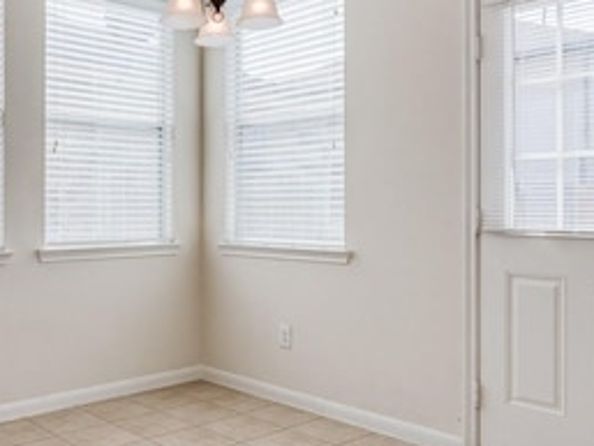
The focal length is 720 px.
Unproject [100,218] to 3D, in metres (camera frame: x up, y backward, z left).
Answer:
(0.03, -4.06, 1.14)

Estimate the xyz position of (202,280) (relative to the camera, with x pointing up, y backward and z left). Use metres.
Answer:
(-0.37, -4.63, 0.62)

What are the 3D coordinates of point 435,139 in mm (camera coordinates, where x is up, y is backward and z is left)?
(393, -3513, -616)

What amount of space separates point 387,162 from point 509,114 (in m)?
0.63

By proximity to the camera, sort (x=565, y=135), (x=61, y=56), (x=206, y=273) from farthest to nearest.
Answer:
(x=206, y=273) → (x=61, y=56) → (x=565, y=135)

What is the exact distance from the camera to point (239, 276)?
14.5 ft

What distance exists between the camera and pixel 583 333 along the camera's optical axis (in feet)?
10.3

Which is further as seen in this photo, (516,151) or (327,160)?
(327,160)

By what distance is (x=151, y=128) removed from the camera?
4315 millimetres

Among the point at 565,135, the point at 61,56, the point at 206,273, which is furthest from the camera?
the point at 206,273

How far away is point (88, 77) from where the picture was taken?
3948 millimetres

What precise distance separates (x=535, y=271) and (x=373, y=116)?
1.05 metres

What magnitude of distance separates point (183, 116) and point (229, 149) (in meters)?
0.37

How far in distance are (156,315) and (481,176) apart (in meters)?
2.07

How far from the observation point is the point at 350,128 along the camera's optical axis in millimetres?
3826

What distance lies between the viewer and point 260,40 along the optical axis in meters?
4.26

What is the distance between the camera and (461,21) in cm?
340

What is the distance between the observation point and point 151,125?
4.31 metres

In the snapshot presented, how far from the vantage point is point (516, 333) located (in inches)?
131

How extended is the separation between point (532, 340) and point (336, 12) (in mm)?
1864

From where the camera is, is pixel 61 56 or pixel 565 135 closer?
pixel 565 135

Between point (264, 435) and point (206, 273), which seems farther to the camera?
point (206, 273)

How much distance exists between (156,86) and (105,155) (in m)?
0.58
